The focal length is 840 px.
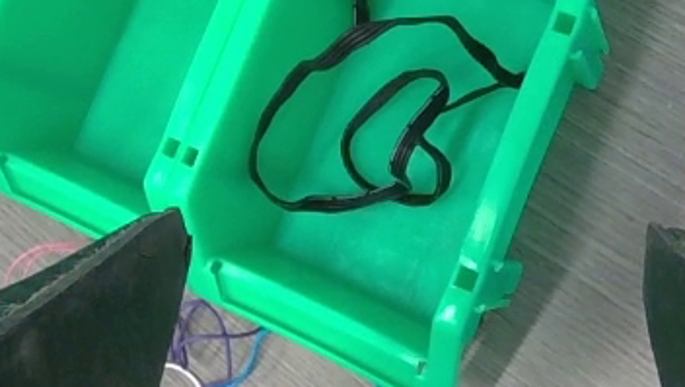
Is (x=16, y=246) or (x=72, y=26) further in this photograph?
(x=16, y=246)

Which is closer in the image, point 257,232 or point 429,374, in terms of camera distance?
point 429,374

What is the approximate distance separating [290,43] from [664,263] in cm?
22.1

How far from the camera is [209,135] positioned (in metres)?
0.312

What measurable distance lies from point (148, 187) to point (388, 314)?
10.7cm

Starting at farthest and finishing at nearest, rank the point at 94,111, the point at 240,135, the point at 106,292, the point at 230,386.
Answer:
the point at 94,111, the point at 230,386, the point at 240,135, the point at 106,292

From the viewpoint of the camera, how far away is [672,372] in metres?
0.130

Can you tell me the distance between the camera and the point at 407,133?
12.47 inches

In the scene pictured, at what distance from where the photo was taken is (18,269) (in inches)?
17.57

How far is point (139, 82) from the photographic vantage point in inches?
16.61

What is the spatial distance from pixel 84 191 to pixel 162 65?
7.9 cm

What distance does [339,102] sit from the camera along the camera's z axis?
0.376m

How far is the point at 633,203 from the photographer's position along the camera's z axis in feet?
1.077

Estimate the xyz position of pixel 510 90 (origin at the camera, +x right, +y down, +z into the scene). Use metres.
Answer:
(0.071, -0.043, 0.347)

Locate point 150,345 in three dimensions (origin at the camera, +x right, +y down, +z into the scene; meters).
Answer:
(-0.030, 0.024, 0.139)

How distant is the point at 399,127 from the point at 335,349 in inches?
3.89

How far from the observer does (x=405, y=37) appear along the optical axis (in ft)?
1.206

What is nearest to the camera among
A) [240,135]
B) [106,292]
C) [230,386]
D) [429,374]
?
[106,292]

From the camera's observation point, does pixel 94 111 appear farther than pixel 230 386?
Yes

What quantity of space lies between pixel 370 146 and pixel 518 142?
0.109 meters

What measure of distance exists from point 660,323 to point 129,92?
0.335m

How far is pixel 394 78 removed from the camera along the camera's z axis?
0.354m

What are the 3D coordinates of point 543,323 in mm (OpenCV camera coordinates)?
(82, 53, 339)
